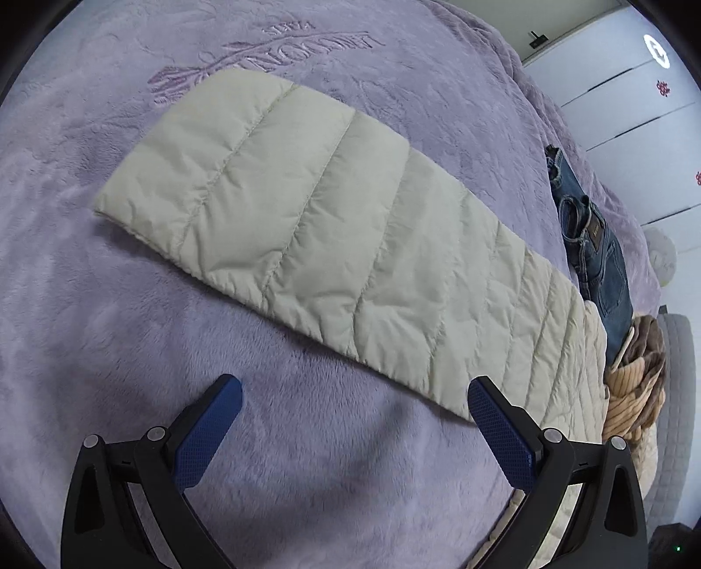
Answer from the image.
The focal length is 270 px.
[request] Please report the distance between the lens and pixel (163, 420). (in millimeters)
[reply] 66 millimeters or so.
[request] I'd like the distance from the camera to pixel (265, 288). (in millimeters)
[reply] 91 millimeters from the camera.
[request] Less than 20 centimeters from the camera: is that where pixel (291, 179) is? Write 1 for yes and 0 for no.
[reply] 1
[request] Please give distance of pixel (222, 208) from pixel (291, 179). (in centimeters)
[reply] My estimate is 3.1 centimeters.
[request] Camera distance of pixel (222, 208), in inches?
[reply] Looks like 3.5 inches.
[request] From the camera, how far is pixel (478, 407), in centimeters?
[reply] Around 9.4 centimeters.
